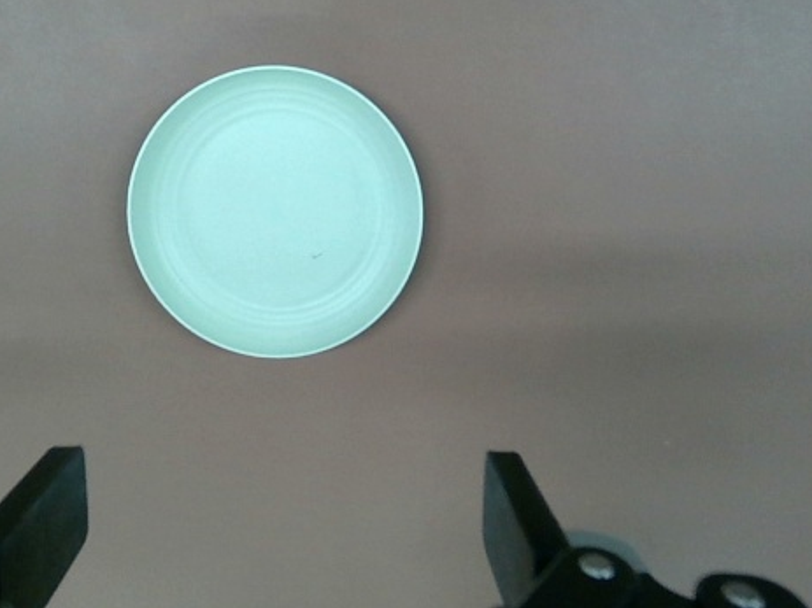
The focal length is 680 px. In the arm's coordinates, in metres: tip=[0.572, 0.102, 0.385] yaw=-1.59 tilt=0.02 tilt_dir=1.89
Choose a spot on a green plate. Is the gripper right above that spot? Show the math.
Green plate: pixel (279, 216)
Going straight down, the gripper lands at: (326, 236)
Gap right in the picture ~ -0.036 m
Gap up in the picture ~ 0.016 m
Picture right, in the arm's axes = (cos(yaw), sin(yaw)) = (cos(-1.59), sin(-1.59)) = (-0.019, -1.000)
Picture up, in the arm's axes = (-sin(yaw), cos(yaw)) = (1.000, -0.019)
Move = gap right * picture right + gap up * picture up = -0.036 * (-0.019, -1.000) + 0.016 * (1.000, -0.019) = (0.017, 0.036) m
Goal = tip + move = (0.572, 0.102) + (0.017, 0.036) = (0.589, 0.138) m
Distance to move = sqrt(0.017**2 + 0.036**2) = 0.040 m
Lined up (within 0.02 m)? 0.040 >= 0.02, so no
